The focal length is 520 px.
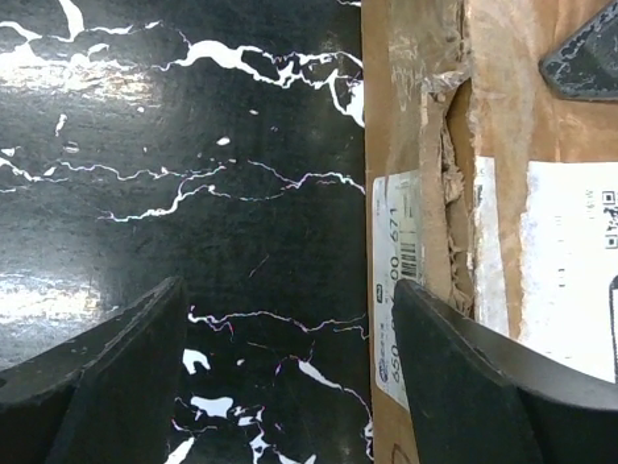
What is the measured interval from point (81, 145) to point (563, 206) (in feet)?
0.489

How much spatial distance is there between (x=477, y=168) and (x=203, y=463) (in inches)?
5.39

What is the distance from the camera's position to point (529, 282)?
130mm

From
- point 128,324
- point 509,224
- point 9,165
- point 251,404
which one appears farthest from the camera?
point 251,404

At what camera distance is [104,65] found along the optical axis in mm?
172

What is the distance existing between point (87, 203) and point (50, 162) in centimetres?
1.8

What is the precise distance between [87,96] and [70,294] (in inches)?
2.63

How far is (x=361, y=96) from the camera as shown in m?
0.195

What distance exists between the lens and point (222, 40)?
7.16 inches

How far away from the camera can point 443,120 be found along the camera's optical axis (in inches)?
5.20

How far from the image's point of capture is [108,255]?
0.570 ft

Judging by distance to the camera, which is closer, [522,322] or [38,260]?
[522,322]

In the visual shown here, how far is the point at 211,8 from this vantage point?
181 millimetres

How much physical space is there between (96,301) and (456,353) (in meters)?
0.127

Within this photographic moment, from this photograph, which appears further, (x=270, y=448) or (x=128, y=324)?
(x=270, y=448)

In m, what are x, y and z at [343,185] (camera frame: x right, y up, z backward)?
(0.013, 0.018, -0.194)

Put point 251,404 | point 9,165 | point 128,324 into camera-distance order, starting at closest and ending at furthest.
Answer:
point 128,324 → point 9,165 → point 251,404

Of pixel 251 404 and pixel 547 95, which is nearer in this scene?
pixel 547 95

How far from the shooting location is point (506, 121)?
0.132m

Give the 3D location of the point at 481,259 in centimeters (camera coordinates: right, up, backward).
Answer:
(4.2, -0.7, -12.6)

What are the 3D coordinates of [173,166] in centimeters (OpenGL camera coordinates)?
(-4.7, 2.3, -17.8)

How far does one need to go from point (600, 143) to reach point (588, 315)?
46mm

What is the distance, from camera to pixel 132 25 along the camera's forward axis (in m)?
0.174
